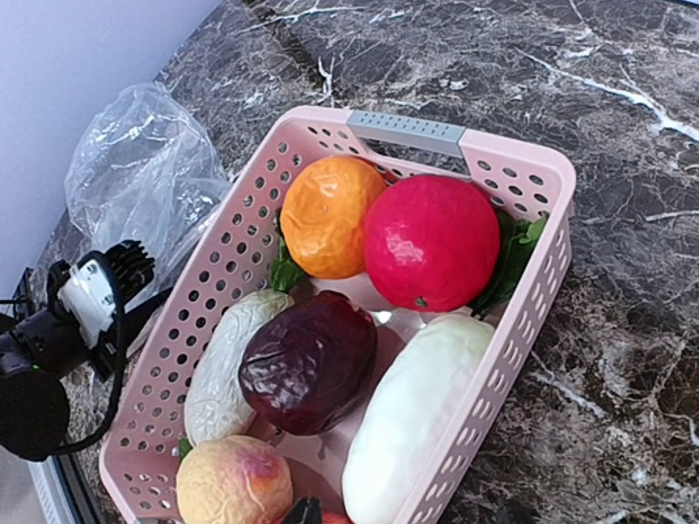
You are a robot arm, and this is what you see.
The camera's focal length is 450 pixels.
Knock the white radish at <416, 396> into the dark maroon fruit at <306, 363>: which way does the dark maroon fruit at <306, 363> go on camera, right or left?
left
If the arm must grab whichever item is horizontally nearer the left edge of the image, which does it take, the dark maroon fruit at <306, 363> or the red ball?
the dark maroon fruit
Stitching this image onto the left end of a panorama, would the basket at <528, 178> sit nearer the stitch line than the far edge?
yes
